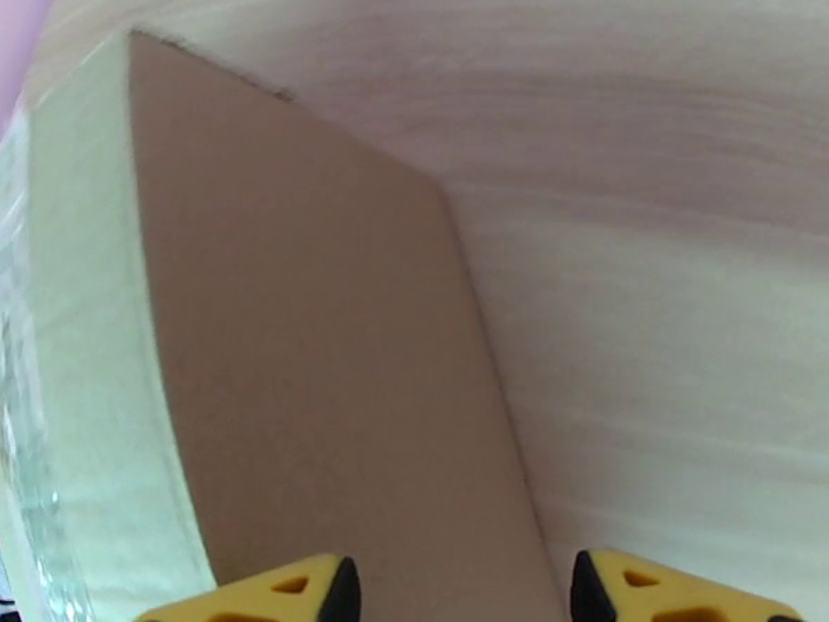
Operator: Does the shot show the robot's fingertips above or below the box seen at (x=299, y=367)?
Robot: below
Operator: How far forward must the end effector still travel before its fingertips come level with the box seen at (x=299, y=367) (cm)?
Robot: 5.4 cm
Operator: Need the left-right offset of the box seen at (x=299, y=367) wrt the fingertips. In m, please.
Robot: 0.039 m left
